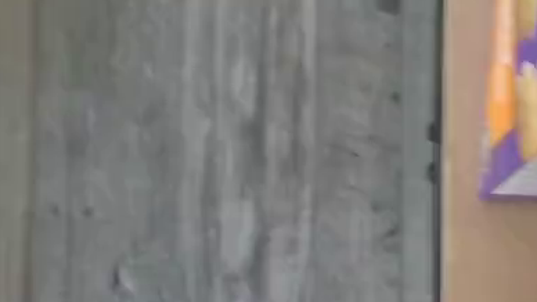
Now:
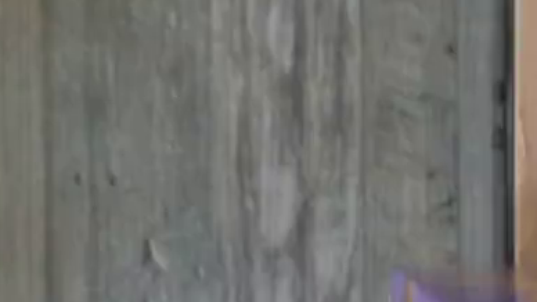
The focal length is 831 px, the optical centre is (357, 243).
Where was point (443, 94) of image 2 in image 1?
[387, 140]
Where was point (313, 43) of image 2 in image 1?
[272, 93]
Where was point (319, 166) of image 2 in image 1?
[275, 202]
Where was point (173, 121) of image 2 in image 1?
[145, 159]
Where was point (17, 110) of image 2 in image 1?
[4, 147]
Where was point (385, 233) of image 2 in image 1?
[334, 262]
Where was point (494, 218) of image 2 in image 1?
[432, 250]
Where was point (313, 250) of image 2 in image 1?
[268, 276]
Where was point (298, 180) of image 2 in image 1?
[256, 214]
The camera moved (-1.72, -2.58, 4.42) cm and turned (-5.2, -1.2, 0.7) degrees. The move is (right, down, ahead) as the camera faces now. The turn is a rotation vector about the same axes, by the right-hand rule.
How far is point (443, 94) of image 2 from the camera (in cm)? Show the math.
Same point in image 1: (387, 140)
Lens distortion: small
Without the rotation = (387, 140) rotated by (5.2, 1.2, -0.7) degrees = (403, 62)
Shift in x = 403 - 443 = -40 px
Pixels from centre = 403 - 357 = 46 px
Depth = (focal length * move right - pixels from centre * move ahead) / shift = (831 * (-1.72) - 46 * 4.42) / (-40) = (-1429.32 - 203.32) / (-40) = -1632.64 / (-40) = 40.8 cm
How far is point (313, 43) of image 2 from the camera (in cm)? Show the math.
Same point in image 1: (272, 93)
Lens distortion: small
Without the rotation = (272, 93) rotated by (5.2, 1.2, -0.7) degrees = (286, 15)
Shift in y = 15 - 43 = -28 px
Pixels from centre = 15 - 243 = -228 px
Depth = (focal length * move down - pixels from centre * move ahead) / shift = (831 * (-2.58) - (-228) * 4.42) / (-28) = (-2143.98 - (-1007.76)) / (-28) = -1136.22 / (-28) = 40.6 cm
